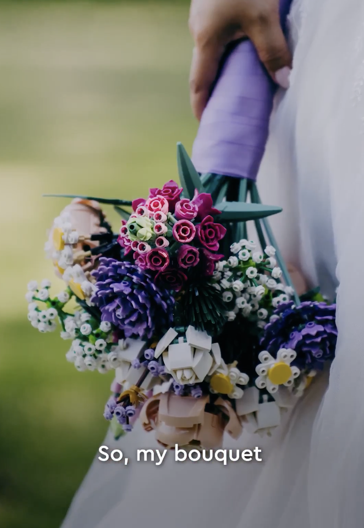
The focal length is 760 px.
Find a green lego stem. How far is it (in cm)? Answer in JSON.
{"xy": [274, 244], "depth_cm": 58.6}
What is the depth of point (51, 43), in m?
0.662
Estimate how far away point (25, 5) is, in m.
0.664
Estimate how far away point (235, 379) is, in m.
0.528
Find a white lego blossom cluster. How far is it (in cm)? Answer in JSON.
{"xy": [251, 282], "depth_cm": 53.4}
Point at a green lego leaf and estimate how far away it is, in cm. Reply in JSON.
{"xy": [91, 197], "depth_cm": 56.1}
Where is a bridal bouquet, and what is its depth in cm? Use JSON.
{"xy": [182, 312], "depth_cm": 52.7}
